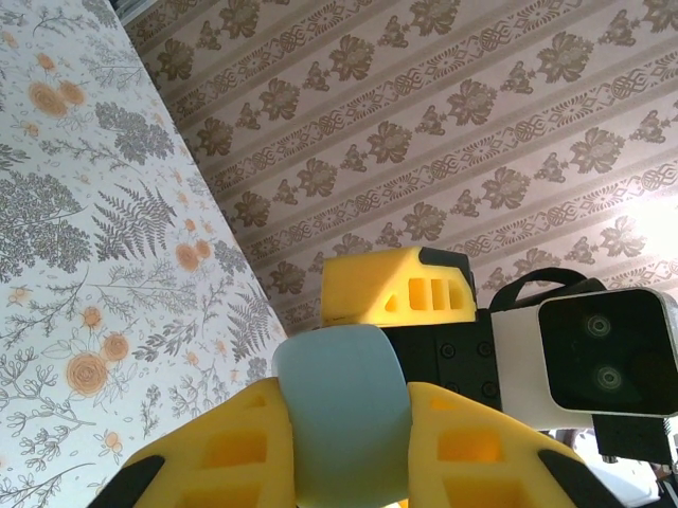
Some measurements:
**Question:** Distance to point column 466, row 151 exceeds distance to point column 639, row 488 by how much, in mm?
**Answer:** 274 mm.

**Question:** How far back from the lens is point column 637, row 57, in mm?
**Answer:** 558 mm.

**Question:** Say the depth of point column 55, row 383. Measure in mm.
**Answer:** 354 mm.

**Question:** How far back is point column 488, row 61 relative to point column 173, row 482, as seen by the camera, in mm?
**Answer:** 536 mm.

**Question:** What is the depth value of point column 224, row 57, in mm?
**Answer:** 676 mm.

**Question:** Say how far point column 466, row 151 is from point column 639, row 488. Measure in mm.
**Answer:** 464 mm.

